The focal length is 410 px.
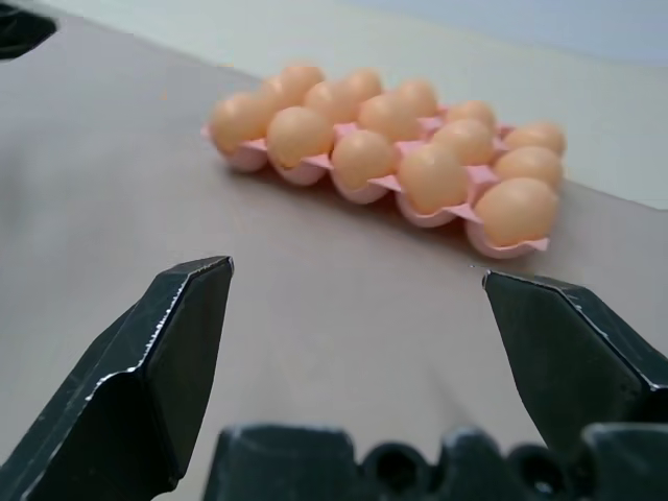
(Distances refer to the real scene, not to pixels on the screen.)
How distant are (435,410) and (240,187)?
7.79 inches

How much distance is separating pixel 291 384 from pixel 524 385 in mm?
112

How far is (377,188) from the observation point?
10.11 inches

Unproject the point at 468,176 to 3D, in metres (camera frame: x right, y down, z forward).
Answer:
(0.088, -0.045, 0.258)

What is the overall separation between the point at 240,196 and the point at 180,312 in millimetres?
227

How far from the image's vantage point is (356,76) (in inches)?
13.52

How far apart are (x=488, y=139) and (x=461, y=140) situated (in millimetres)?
20

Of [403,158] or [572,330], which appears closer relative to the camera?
[572,330]

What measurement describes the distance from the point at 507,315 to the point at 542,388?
0.060 feet

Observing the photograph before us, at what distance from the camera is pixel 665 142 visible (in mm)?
387

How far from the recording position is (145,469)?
62 millimetres

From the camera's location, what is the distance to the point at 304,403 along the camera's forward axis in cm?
17.2

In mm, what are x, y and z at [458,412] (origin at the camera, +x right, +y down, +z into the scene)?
(55, 69, 173)

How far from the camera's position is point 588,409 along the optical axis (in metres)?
0.07

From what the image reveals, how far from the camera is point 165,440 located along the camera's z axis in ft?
0.20

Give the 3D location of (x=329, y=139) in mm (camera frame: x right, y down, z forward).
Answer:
(1, -71, 268)

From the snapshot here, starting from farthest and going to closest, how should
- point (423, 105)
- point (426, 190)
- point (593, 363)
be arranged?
point (423, 105)
point (426, 190)
point (593, 363)

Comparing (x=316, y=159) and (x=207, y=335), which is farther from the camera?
(x=316, y=159)

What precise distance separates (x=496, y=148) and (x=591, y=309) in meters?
0.23

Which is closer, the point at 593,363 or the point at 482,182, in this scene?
the point at 593,363

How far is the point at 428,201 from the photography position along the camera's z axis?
243 millimetres

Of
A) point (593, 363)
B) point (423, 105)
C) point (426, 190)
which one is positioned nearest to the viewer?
point (593, 363)

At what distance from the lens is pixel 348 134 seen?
266 millimetres
